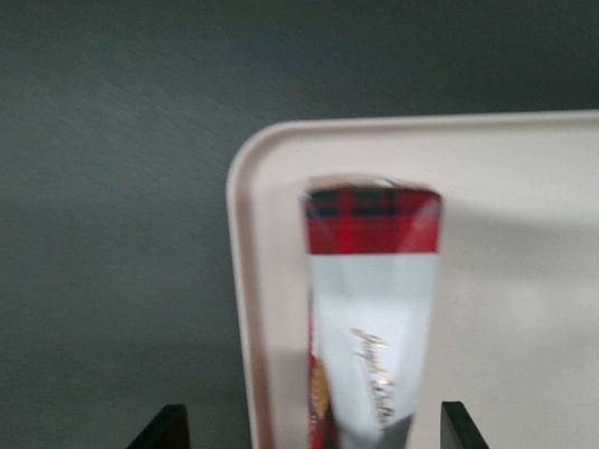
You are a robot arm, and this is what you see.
- What's the planar correction from the current tool axis to the box at pixel [372, 365]?
(1) right by 2.1 cm and up by 2.9 cm (2) left by 2.1 cm and down by 2.9 cm (3) right by 2.1 cm and down by 2.9 cm (4) left by 2.1 cm and up by 2.9 cm
- (1) right by 2.1 cm and up by 2.9 cm
